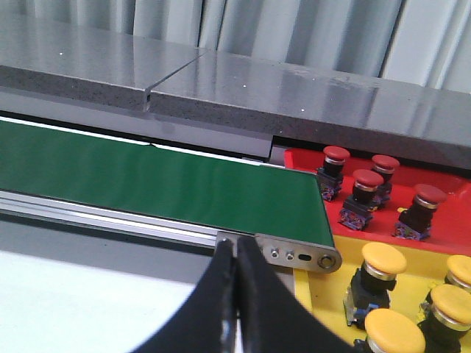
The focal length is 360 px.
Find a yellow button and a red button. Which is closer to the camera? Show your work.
Yellow button: pixel (394, 334), depth ≈ 23.6 cm
Red button: pixel (427, 193), depth ≈ 43.9 cm
Compare the depths: 23.6 < 43.9
Answer: yellow button
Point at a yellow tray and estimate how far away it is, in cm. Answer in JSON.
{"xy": [319, 292], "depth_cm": 37.0}
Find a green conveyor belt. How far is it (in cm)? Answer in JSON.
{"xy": [149, 180], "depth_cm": 38.9}
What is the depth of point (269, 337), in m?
0.064
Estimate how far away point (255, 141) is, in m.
0.645
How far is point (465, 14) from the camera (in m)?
1.041
